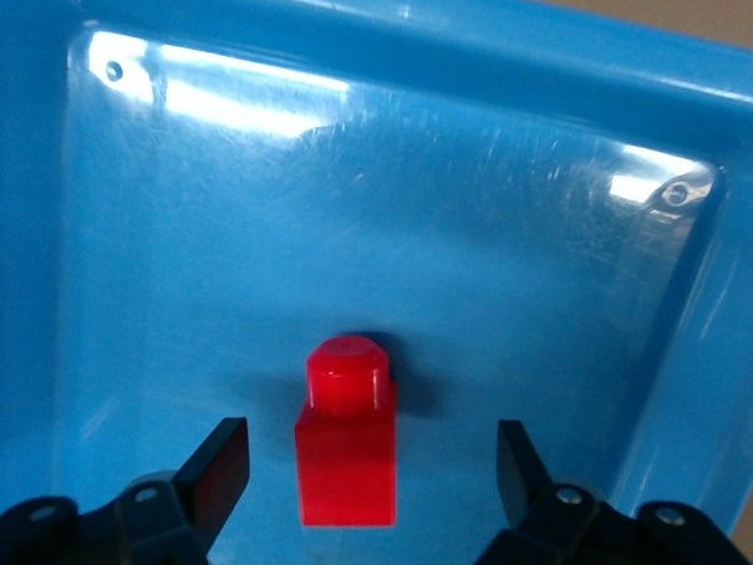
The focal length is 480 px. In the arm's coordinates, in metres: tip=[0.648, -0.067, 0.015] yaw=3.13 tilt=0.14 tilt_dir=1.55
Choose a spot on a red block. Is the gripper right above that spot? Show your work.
Red block: at (345, 467)
Spot straight below the gripper: (371, 454)
Gap right in the image ≈ -0.007 m
Gap up in the image ≈ 0.007 m (as if seen from straight overhead; perspective puts the point's pixel below the landing spot)
Image right, in the arm's axes = (cos(yaw), sin(yaw)) = (cos(3.13), sin(3.13)) = (-1.000, 0.012)
Image up, in the arm's axes = (-sin(yaw), cos(yaw)) = (-0.012, -1.000)
Move = gap right · image right + gap up · image up = -0.007 · (-1.000, 0.012) + 0.007 · (-0.012, -1.000) = (0.007, -0.007) m
Goal = tip + move = (0.648, -0.067) + (0.007, -0.007) = (0.655, -0.074) m
Distance to move = √(0.007² + (-0.007)²) = 0.010 m
Lined up (within 0.02 m)? 0.010 < 0.02, so yes
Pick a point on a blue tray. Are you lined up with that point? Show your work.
Blue tray: at (375, 218)
Spot straight below the gripper: (371, 454)
Gap right in the image ≈ 0.003 m
Gap up in the image ≈ 0.079 m
Image right, in the arm's axes = (cos(yaw), sin(yaw)) = (cos(3.13), sin(3.13)) = (-1.000, 0.012)
Image up, in the arm's axes = (-sin(yaw), cos(yaw)) = (-0.012, -1.000)
Move = gap right · image right + gap up · image up = 0.003 · (-1.000, 0.012) + 0.079 · (-0.012, -1.000) = (-0.004, -0.079) m
Goal = tip + move = (0.648, -0.067) + (-0.004, -0.079) = (0.644, -0.146) m
Distance to move = √((-0.004)² + (-0.079)²) = 0.079 m
Lined up (within 0.02 m)? 0.079 ≥ 0.02, so no
